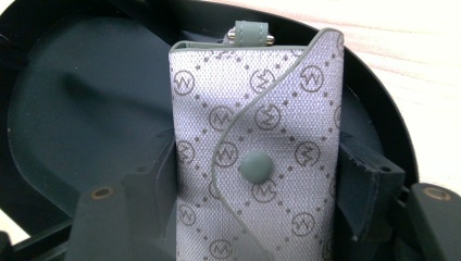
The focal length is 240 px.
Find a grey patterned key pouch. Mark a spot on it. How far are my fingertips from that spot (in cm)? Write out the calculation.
Where the fingertips would meet: pixel (248, 144), depth ≈ 11.2 cm
Grey patterned key pouch: pixel (257, 90), depth ≈ 7.5 cm
Ahead = object depth − fingertip depth = 7.5 − 11.2 = -3.7 cm
Right of the fingertips ≈ 0.0 cm
Down from the fingertips ≈ -1.9 cm
Total distance = √(ahead² + right² + down²) = √((-3.7)² + 0.0² + (-1.9)²) = 4.2 cm
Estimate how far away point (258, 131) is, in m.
0.08
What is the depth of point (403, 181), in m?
0.07
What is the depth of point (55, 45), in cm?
19.4
